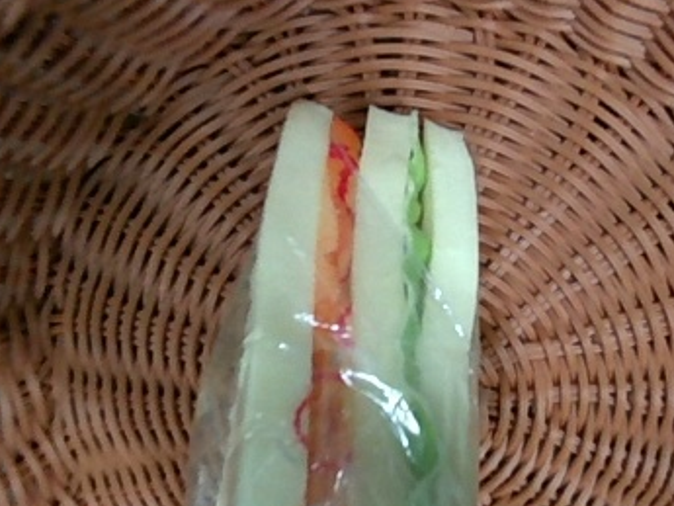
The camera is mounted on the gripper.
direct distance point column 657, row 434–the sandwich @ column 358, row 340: 11.9 cm
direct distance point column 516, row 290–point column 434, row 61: 6.9 cm
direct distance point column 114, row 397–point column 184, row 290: 3.9 cm
